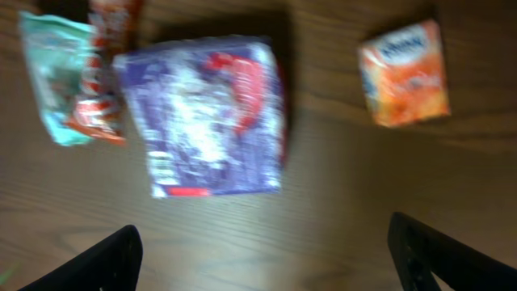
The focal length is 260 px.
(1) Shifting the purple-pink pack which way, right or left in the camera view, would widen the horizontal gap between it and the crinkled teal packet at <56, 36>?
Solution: right
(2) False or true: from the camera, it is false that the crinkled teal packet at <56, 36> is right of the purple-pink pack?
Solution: true
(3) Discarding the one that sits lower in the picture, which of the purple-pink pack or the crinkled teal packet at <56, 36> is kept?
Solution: the crinkled teal packet
